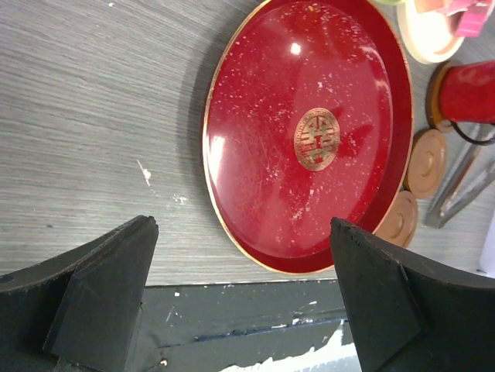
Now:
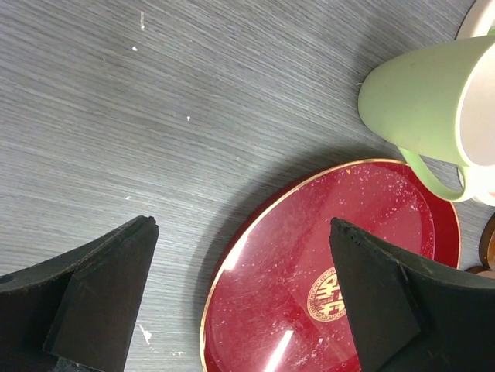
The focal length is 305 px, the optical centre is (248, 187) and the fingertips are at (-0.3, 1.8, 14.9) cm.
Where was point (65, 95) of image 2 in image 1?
out of view
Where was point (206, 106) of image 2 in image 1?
out of view
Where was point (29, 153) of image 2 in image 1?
out of view
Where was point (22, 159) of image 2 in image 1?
out of view
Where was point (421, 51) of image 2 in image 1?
out of view
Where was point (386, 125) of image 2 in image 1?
out of view
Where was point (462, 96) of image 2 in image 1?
out of view
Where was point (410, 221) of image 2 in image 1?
[368, 71]
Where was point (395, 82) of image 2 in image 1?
out of view
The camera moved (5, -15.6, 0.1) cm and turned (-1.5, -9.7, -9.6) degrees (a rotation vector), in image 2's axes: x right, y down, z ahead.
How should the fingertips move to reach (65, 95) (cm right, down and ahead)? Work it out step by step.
In image 1: out of view, so can't triangulate
Depth by eye: about 19.0 cm
Right of the camera: about -11.6 cm
Down from the camera: about -5.8 cm
Offset = (right, down, depth) - fingertips = (-11.6, -5.8, 19.0) - (-0.3, 1.8, 14.9) = (-11.3, -7.6, 4.1) cm
Between the fingers? no
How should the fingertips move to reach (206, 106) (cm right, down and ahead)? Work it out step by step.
In image 1: out of view, so can't triangulate
Depth by eye: about 22.2 cm
Right of the camera = (x - centre x) * depth / focal length = (206 - 248) * 22.2 / 305 = -3.1 cm
Down from the camera = (y - centre y) * depth / focal length = (106 - 187) * 22.2 / 305 = -5.9 cm
Offset = (right, down, depth) - fingertips = (-3.1, -5.9, 22.2) - (-0.3, 1.8, 14.9) = (-2.8, -7.7, 7.3) cm
Between the fingers? no
